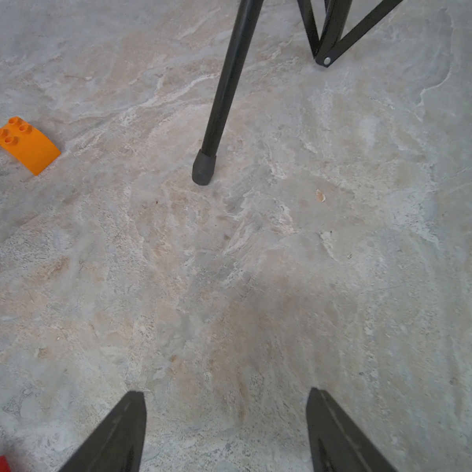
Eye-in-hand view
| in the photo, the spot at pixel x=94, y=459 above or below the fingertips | below |
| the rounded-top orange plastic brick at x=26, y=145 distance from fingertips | 10.8in |
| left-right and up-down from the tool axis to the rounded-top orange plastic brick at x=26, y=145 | 7.2in to the left, 2.3in up |
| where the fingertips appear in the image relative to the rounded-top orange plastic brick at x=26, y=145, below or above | below |
